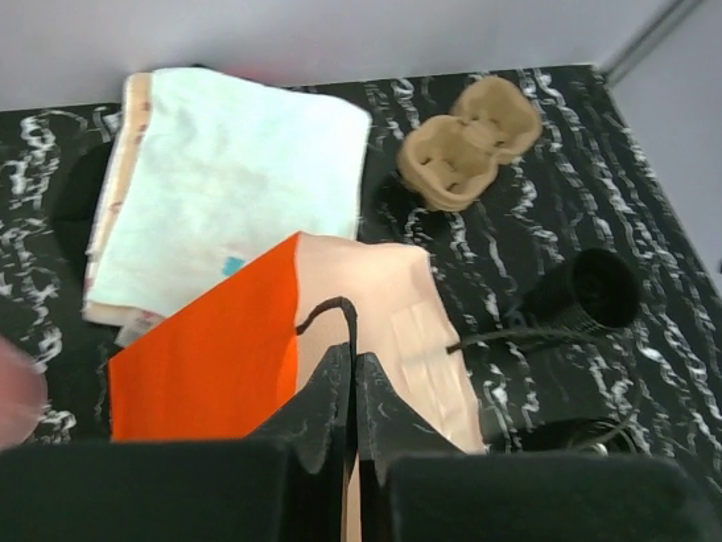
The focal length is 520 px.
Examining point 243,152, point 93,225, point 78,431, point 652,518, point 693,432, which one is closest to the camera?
point 652,518

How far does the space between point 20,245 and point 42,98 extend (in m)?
0.165

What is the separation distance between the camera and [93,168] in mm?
530

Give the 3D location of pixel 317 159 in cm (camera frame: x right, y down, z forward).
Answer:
(-4.7, -12.0, 56.3)

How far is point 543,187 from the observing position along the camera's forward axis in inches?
28.88

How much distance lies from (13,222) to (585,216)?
2.306ft

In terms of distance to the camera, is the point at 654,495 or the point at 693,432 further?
the point at 693,432

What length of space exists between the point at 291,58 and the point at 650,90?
602 millimetres

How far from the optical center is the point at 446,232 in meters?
0.654

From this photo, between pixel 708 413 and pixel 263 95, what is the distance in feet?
2.261

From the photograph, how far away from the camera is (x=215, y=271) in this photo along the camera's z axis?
512 mm

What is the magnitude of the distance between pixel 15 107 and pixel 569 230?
68.7 cm

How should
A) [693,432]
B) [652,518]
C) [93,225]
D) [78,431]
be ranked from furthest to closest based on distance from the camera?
[693,432] > [93,225] > [78,431] > [652,518]

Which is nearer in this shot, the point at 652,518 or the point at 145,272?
the point at 652,518

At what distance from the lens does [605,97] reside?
85.3 cm

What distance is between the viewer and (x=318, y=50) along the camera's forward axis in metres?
0.629

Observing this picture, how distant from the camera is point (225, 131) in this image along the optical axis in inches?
21.49

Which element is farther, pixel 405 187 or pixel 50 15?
pixel 405 187

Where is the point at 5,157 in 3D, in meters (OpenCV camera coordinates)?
(-0.364, -0.115, 0.529)

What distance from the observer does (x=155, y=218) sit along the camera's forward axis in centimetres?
51.2

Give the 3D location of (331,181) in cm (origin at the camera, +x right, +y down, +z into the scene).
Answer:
(-3.1, -9.6, 56.3)

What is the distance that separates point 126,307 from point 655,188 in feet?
2.533

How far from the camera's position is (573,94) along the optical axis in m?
0.832
